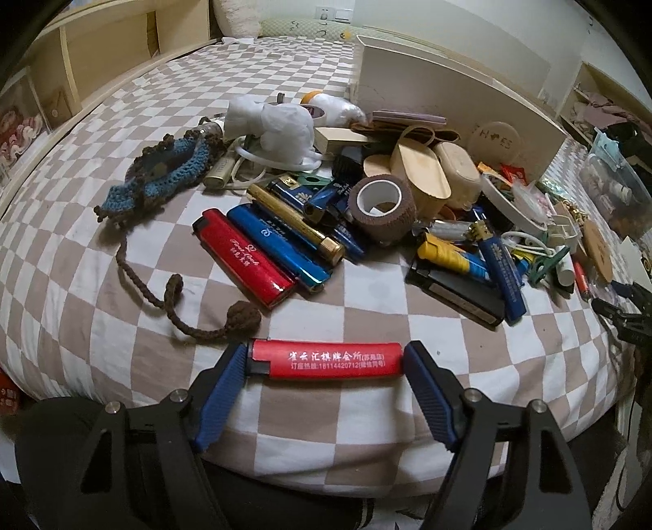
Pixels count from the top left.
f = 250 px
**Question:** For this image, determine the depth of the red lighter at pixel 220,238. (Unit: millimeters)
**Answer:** 139 mm

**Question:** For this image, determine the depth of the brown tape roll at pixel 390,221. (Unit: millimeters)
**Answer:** 142 mm

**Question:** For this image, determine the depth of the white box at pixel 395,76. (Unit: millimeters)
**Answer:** 191 mm

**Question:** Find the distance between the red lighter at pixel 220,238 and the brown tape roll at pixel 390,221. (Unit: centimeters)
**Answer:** 10.2 cm

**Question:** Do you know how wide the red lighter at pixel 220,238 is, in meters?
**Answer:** 0.020 m

